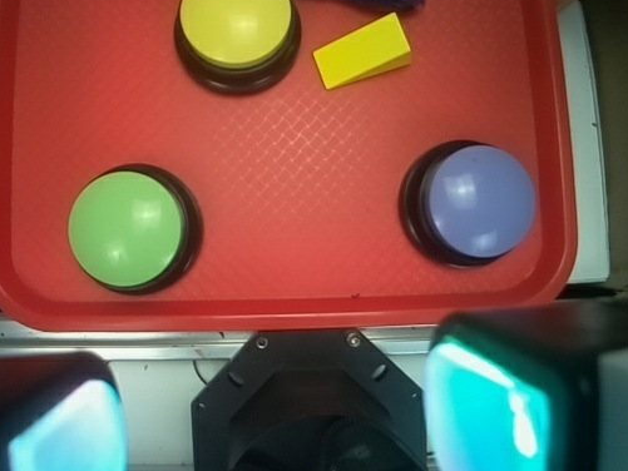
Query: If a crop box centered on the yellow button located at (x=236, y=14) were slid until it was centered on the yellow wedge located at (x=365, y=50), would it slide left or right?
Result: right
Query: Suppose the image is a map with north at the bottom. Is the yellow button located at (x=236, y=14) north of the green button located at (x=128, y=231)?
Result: no
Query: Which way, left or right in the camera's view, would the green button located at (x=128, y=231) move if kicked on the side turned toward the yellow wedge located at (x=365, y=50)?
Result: left
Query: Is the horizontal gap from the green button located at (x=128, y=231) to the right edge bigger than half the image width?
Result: yes
